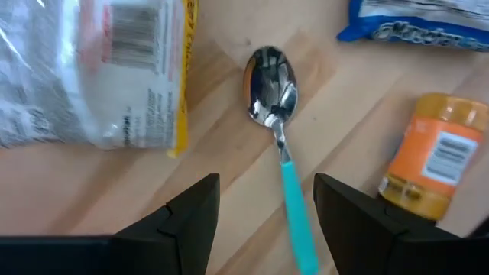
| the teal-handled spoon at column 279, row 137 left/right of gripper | Right |
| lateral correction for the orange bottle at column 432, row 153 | Right |
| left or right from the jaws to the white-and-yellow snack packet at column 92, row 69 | Left |
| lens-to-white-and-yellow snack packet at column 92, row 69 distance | 115 mm |
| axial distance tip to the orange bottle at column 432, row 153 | 61 mm |
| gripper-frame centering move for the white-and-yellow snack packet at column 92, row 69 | Left: 83 mm and up: 47 mm |
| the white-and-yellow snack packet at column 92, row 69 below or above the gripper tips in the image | Above |
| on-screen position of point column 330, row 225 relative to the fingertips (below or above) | Below |
